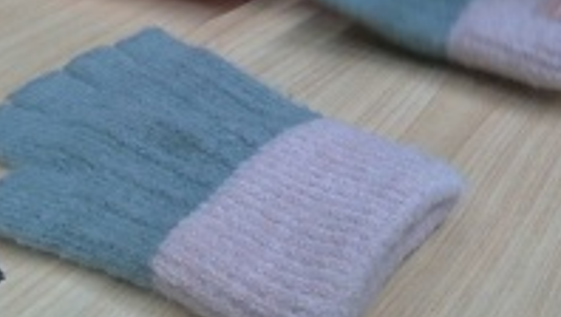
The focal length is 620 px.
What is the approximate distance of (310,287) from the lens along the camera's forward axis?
0.14m

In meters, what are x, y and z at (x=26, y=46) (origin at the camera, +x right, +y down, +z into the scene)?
(-0.117, -0.052, 0.274)

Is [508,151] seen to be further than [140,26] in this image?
No

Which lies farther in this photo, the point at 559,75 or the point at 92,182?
the point at 559,75

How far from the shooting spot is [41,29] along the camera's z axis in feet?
0.94

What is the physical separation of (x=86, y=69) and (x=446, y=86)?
0.14 m

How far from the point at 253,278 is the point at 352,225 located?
29 millimetres

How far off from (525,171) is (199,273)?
11.6cm

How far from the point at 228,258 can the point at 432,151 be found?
0.09 m

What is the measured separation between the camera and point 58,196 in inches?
7.12

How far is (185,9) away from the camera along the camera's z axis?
0.997 feet

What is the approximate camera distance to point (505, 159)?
0.21 m

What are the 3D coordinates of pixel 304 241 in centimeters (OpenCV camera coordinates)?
(0.6, 2.1, 15.4)

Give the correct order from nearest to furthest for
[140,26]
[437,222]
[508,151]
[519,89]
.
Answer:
[437,222] < [508,151] < [519,89] < [140,26]

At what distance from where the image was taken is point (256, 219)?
163 mm

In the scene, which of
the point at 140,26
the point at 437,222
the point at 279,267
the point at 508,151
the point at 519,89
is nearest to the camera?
the point at 279,267

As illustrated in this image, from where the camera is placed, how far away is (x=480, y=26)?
248mm

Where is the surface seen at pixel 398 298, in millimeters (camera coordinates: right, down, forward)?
(30, 37, 166)

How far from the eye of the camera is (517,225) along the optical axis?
18.8 centimetres

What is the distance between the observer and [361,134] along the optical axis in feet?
0.63

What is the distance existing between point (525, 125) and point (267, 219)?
0.12 metres

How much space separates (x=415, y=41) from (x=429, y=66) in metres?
0.01

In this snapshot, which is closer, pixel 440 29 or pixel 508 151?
pixel 508 151
